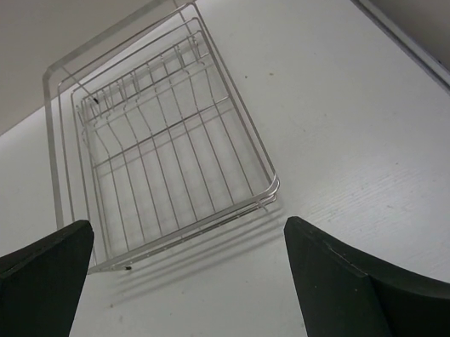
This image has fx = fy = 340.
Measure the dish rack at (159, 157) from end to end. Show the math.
True span: about 38.6 cm
Opposite edges: (52, 174), (236, 88)
Span in the image = sqrt((236 - 52)^2 + (174 - 88)^2) = 203 px
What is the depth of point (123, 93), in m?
0.67
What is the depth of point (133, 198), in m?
0.57
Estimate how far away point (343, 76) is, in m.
0.51
